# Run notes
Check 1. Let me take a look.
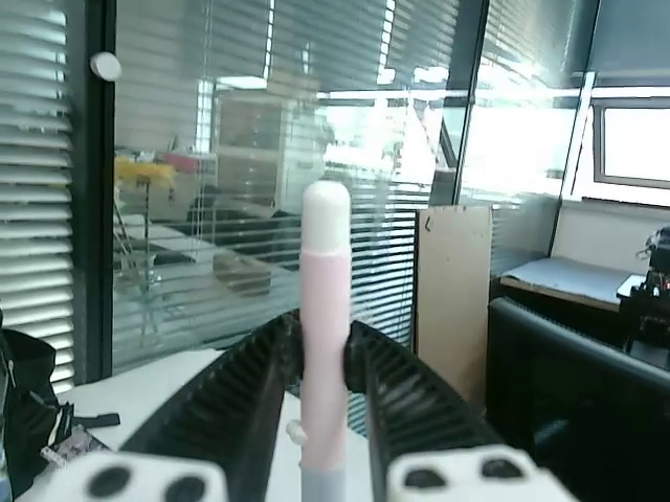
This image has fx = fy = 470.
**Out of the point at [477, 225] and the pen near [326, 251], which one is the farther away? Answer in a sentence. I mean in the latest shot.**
Of the two, the point at [477, 225] and the pen near [326, 251], the farther is the point at [477, 225].

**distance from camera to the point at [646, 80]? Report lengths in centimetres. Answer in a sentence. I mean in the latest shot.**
The range from the camera to the point at [646, 80] is 158.5cm.

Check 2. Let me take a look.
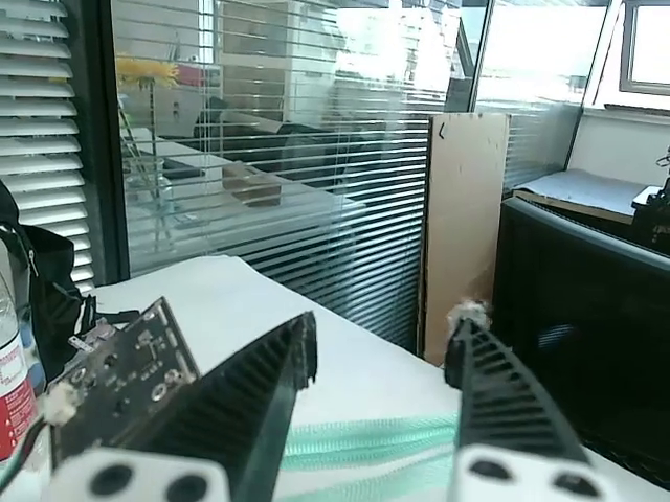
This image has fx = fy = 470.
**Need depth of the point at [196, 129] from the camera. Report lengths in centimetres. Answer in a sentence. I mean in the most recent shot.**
As far as I can tell, the point at [196, 129] is 72.5cm from the camera.

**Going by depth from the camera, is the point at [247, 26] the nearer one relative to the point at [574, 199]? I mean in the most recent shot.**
yes

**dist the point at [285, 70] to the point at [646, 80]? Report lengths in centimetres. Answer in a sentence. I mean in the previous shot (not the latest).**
The distance of the point at [285, 70] from the point at [646, 80] is about 139.4cm.

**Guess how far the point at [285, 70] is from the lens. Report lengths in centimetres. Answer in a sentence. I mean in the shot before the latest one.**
As far as I can tell, the point at [285, 70] is 78.9cm from the camera.

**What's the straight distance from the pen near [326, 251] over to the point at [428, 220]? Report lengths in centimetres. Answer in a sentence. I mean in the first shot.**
From the pen near [326, 251] to the point at [428, 220] it is 98.5cm.

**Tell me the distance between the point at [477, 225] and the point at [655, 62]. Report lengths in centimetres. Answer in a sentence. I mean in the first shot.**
From the point at [477, 225] to the point at [655, 62] it is 92.9cm.

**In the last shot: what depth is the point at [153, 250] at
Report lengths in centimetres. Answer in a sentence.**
The picture puts the point at [153, 250] at a depth of 73.6cm.

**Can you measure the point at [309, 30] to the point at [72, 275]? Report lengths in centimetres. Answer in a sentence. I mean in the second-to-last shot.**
The distance separating the point at [309, 30] and the point at [72, 275] is roughly 53.7cm.

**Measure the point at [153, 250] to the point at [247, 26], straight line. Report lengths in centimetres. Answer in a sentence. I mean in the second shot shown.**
The estimated distance from the point at [247, 26] to the point at [153, 250] is 37.3cm.

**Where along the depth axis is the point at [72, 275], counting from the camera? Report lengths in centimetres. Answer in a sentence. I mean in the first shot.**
The point at [72, 275] has a depth from the camera of 62.2cm.

